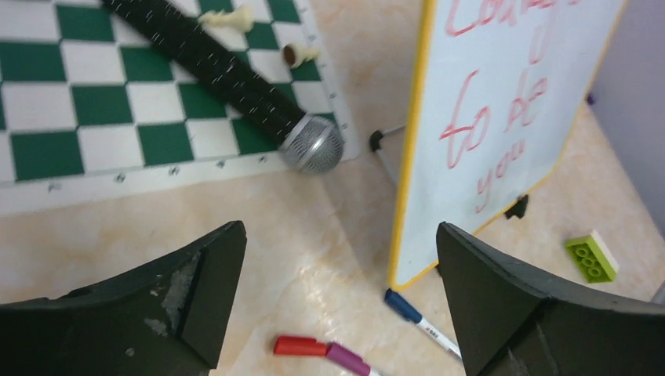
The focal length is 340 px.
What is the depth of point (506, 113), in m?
0.291
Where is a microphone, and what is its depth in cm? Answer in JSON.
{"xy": [306, 135], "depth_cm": 28.3}
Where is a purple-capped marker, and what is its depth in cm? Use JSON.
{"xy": [340, 354], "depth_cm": 27.1}
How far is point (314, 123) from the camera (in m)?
0.288
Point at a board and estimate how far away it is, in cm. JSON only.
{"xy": [116, 131], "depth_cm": 25.5}
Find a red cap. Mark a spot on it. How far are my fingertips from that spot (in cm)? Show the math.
Where the fingertips would meet: pixel (337, 232), depth ~ 14.9 cm
Red cap: pixel (303, 346), depth ~ 26.0 cm
Ahead = object depth - fingertip depth = 26.0 - 14.9 = 11.1 cm
Right of the fingertips ~ -2.6 cm
Down from the fingertips ~ 10.3 cm
Total distance = sqrt(ahead**2 + right**2 + down**2) = sqrt(11.1**2 + (-2.6)**2 + 10.3**2) = 15.4 cm
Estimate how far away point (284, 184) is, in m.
0.308
